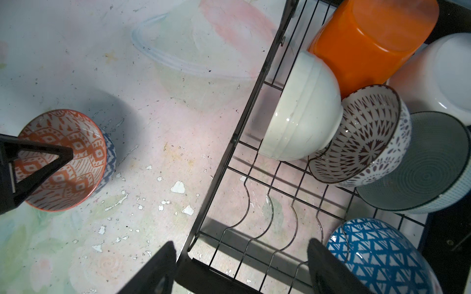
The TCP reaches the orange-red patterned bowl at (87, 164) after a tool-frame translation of 8.3 inches left, 1.1 inches down and 5.3 inches forward.
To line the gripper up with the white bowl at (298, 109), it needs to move 2.1 inches right.
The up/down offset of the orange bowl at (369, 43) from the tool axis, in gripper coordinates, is 4.2 inches up.
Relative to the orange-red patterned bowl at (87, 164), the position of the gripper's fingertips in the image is lower.
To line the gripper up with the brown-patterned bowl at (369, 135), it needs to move 6.3 inches right.
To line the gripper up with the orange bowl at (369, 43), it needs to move 5.3 inches right.
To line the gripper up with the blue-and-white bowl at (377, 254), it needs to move 6.2 inches right.
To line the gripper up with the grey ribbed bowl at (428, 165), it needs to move 8.1 inches right.
